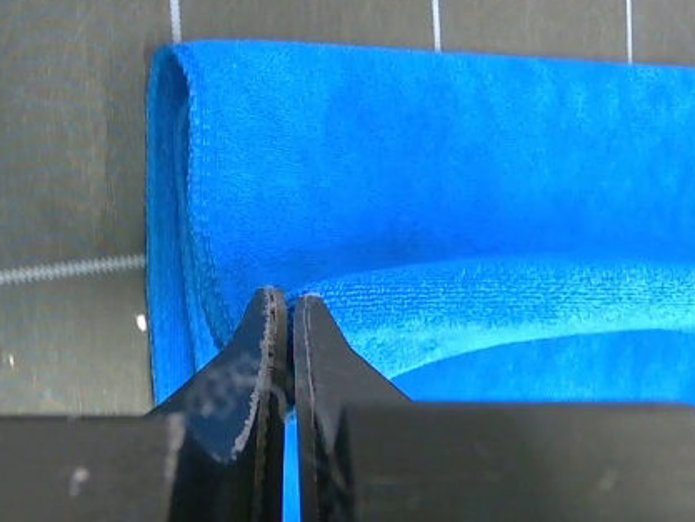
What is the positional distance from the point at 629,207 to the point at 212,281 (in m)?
0.175

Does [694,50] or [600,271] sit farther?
[694,50]

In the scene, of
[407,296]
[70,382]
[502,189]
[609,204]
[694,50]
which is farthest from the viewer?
[694,50]

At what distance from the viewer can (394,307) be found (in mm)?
179

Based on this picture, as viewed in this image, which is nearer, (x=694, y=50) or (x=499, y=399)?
(x=499, y=399)

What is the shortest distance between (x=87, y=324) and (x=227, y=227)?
0.181 feet

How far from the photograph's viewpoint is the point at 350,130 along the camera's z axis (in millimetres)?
221

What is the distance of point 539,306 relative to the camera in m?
0.193

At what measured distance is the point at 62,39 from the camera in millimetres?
193

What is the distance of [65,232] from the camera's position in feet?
0.653

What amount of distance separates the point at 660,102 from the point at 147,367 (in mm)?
235

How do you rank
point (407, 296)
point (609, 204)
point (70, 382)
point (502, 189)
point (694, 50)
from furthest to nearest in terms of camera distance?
point (694, 50) → point (609, 204) → point (502, 189) → point (70, 382) → point (407, 296)

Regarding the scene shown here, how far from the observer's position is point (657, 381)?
0.317 metres

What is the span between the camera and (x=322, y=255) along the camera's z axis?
0.215m

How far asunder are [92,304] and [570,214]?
0.180 meters

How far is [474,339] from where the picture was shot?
0.189 metres

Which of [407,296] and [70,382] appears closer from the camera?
[407,296]

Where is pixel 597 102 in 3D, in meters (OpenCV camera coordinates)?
(0.102, -0.065, 0.271)

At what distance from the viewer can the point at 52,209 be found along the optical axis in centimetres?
19.6

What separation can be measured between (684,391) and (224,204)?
0.253 meters

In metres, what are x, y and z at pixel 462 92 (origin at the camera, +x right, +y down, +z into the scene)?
(0.043, -0.063, 0.245)

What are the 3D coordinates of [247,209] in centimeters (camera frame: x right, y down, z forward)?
(-3.2, -1.6, 20.5)
